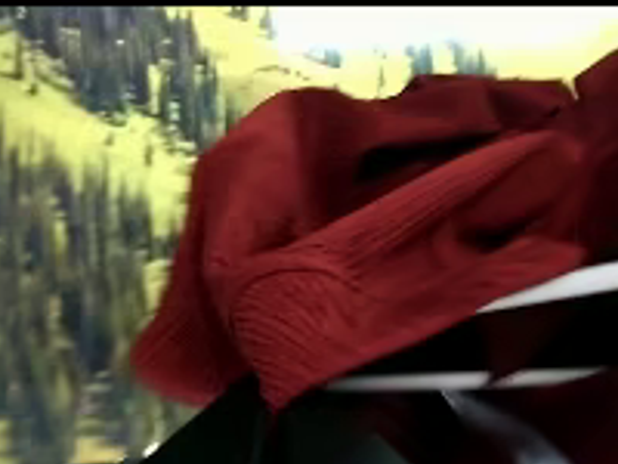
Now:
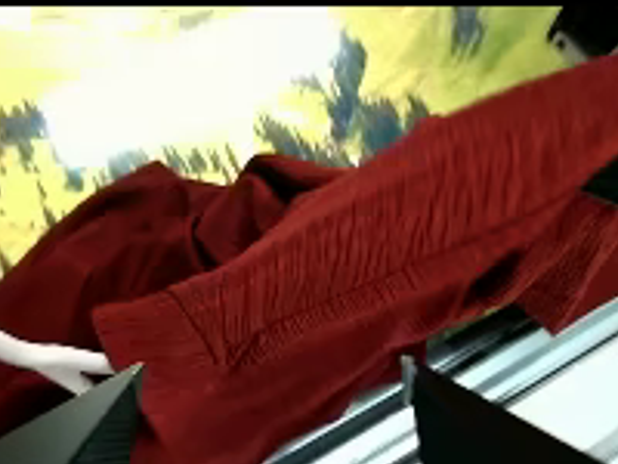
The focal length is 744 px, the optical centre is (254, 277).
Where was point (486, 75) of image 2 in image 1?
out of view
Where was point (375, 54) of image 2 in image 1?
out of view
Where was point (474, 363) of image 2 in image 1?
out of view
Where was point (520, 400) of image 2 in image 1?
out of view
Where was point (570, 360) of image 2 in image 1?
out of view
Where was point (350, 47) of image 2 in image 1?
out of view
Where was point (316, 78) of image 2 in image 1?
out of view
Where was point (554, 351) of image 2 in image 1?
out of view
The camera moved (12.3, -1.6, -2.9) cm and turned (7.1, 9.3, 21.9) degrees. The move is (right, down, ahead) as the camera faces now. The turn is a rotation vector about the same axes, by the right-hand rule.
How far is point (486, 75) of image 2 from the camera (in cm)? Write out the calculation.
Same point in image 1: out of view, so can't triangulate
Estimated depth ≈ 64.4 cm
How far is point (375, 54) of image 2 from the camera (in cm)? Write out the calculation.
Same point in image 1: out of view, so can't triangulate
Estimated depth ≈ 63.6 cm
